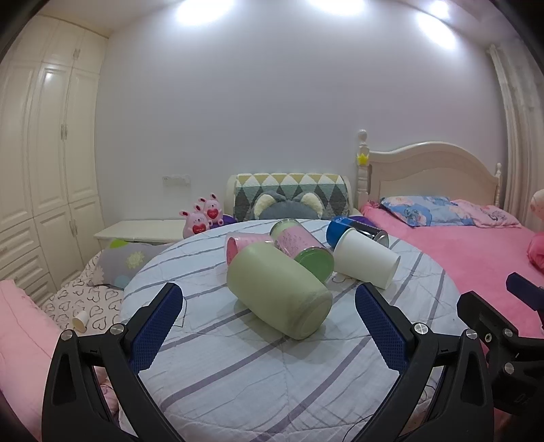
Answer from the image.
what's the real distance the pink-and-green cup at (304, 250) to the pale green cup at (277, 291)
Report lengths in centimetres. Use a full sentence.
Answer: The segment joining the pink-and-green cup at (304, 250) and the pale green cup at (277, 291) has a length of 8.9 cm.
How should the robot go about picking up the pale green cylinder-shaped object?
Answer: Grip it gently across its rounded sides and lift slowly so it doesn't roll away.
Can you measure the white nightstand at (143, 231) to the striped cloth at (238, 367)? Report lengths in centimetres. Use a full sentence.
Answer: Going straight from the white nightstand at (143, 231) to the striped cloth at (238, 367) covers 140.0 cm.
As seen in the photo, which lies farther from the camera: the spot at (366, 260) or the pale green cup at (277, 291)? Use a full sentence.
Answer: Of the pair the spot at (366, 260) and the pale green cup at (277, 291), the one farther out is the spot at (366, 260).
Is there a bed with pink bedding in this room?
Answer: Yes, there is a bed with pink bedding on the right.
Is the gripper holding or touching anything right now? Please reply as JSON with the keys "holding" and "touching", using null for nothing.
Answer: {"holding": null, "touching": null}
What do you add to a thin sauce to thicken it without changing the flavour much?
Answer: A cornstarch slurry
